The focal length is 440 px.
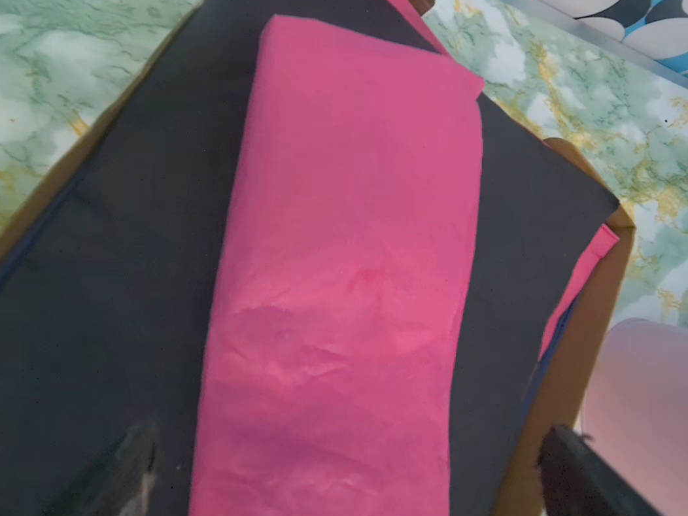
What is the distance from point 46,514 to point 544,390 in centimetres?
19.1

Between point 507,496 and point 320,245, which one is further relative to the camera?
point 507,496

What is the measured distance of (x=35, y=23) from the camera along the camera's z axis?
0.155 meters

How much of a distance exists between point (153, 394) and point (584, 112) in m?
0.285

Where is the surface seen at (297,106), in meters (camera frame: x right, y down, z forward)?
(-0.013, -0.043, 0.128)

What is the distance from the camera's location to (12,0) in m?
0.152

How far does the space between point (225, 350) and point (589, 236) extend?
17.1 cm

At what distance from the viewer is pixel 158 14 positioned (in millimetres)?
171

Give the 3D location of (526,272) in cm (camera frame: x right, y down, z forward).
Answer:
(8.0, 0.5, 19.4)

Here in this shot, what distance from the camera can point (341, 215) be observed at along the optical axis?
0.457ft

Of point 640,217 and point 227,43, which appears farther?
point 640,217

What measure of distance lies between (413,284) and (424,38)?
9.3 centimetres

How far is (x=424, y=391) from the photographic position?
6.42 inches

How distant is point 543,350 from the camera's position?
21.1cm

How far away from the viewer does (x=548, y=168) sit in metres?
0.193

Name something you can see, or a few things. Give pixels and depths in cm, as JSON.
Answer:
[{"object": "folded pink napkin", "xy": [337, 294], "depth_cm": 14.3}, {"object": "napkin box", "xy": [561, 382], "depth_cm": 20.3}]

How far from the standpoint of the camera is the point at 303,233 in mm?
135

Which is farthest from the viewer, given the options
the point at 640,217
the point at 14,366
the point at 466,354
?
the point at 640,217
